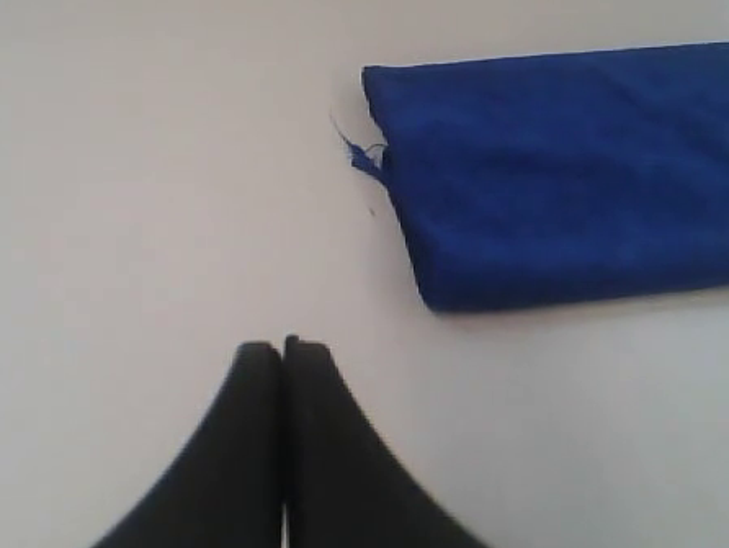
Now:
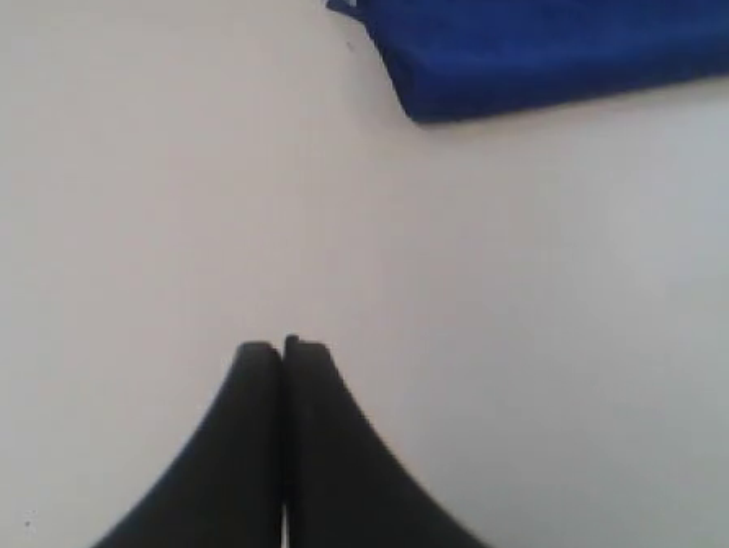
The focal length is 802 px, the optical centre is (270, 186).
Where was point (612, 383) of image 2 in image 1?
out of view
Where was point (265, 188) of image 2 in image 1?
hidden
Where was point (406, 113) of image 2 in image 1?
[422, 297]
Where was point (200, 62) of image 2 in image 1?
[225, 216]
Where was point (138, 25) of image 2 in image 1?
[167, 166]
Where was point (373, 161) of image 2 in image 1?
[388, 347]
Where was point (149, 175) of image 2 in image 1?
[168, 343]
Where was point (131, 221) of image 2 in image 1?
[148, 395]
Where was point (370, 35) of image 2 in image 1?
[392, 202]
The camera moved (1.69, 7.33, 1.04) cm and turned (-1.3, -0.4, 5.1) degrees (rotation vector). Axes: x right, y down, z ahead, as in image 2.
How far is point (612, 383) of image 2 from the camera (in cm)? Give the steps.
Same point in image 1: out of view, so can't triangulate
Depth by eye ≈ 28.7 cm
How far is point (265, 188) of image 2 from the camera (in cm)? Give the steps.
Same point in image 1: hidden, so can't triangulate
Depth by eye ≈ 35.8 cm
